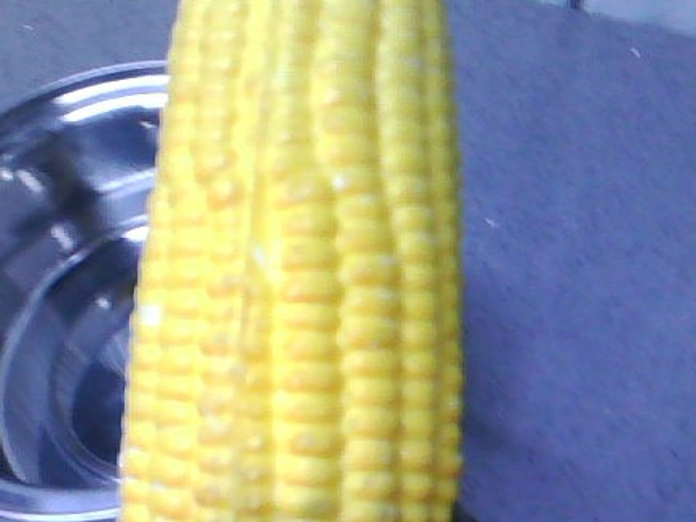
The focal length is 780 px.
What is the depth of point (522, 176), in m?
0.50
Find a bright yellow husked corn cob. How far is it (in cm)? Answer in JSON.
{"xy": [291, 447], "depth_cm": 9.2}
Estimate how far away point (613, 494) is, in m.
0.39
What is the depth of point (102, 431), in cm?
41.9
